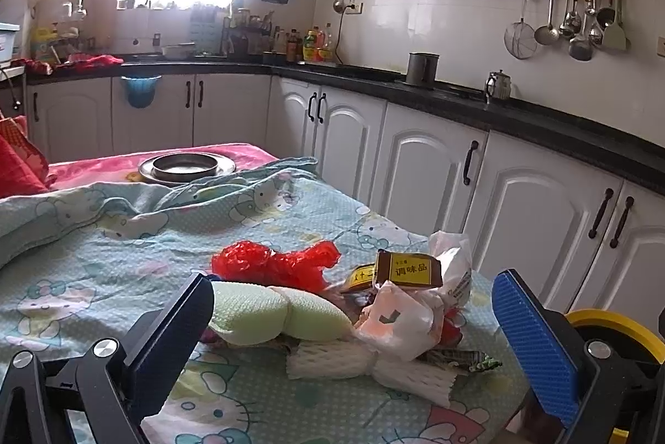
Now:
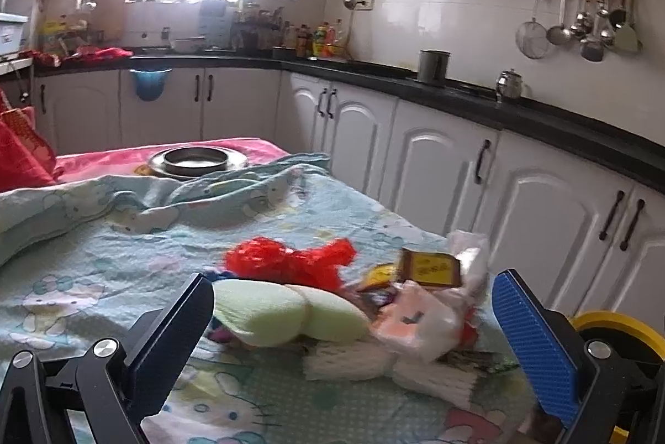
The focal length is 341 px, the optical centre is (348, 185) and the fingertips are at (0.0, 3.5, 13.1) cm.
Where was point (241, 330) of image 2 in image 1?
[224, 330]
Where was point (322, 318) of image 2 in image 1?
[303, 318]
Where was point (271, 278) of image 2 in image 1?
[255, 280]
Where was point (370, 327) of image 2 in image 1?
[352, 327]
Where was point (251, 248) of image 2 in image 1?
[236, 251]
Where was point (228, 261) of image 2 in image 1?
[215, 265]
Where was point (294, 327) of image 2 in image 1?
[275, 327]
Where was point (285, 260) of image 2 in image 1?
[268, 263]
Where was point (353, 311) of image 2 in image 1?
[334, 311]
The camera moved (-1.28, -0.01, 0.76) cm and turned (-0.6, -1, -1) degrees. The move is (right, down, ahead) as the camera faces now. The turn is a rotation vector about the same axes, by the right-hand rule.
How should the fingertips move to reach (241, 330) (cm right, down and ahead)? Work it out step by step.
In image 1: (224, 330)
Lens distortion: too large to triangulate
Depth ~ 19.6 cm
Right of the camera ~ -6.8 cm
Down from the camera ~ 9.3 cm
Offset = (right, down, depth) - fingertips = (-6.8, 9.3, 19.6) - (0.0, 3.5, 13.1) = (-6.8, 5.8, 6.5) cm
Between the fingers? no
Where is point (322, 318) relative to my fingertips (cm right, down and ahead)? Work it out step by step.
In image 1: (303, 318)
Lens distortion: too large to triangulate
Depth ~ 25.0 cm
Right of the camera ~ -2.0 cm
Down from the camera ~ 10.3 cm
Offset = (right, down, depth) - fingertips = (-2.0, 10.3, 25.0) - (0.0, 3.5, 13.1) = (-2.0, 6.8, 11.9) cm
Between the fingers? no
